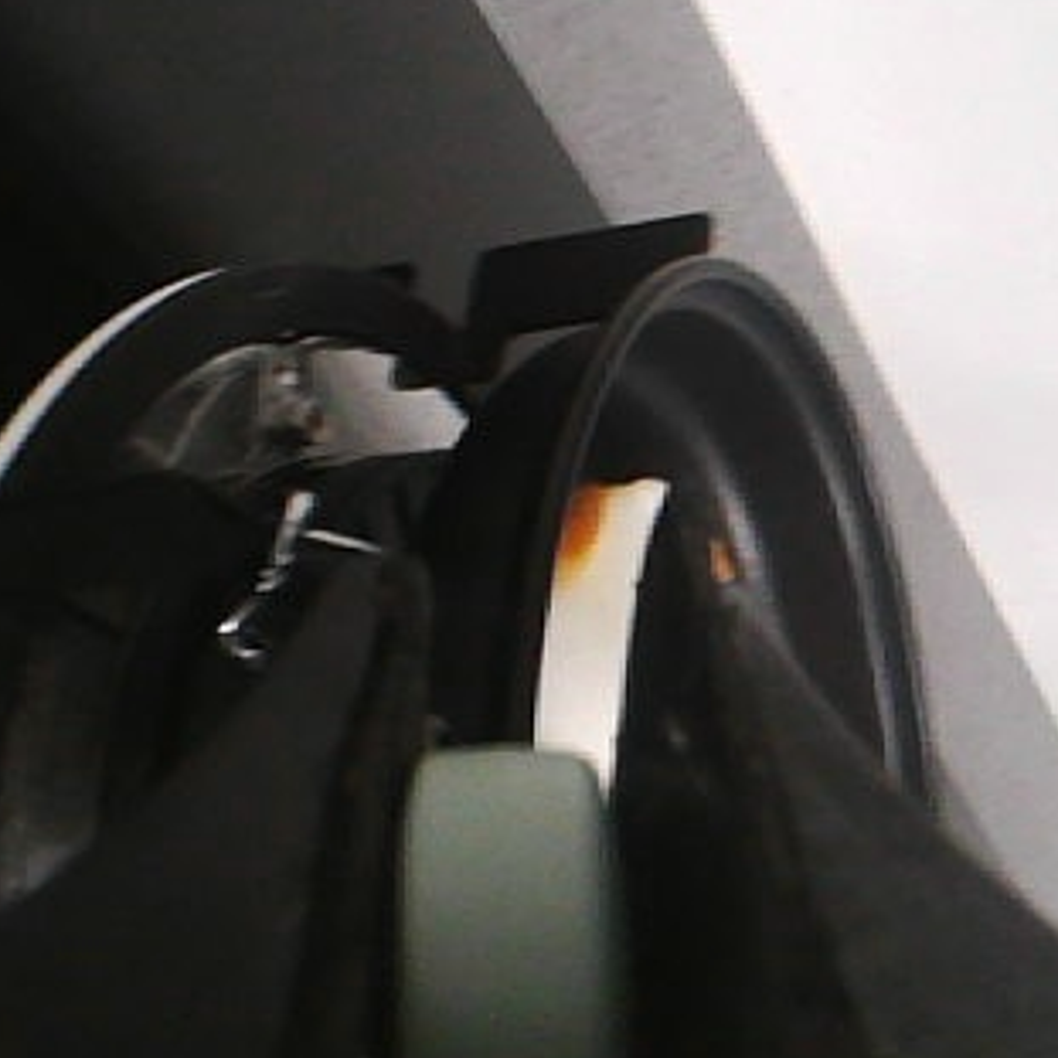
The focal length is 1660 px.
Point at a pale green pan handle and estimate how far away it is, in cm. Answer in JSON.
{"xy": [511, 991], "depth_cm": 9.2}
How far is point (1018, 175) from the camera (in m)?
0.507
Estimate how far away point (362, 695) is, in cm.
10.0
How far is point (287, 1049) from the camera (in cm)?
6.3
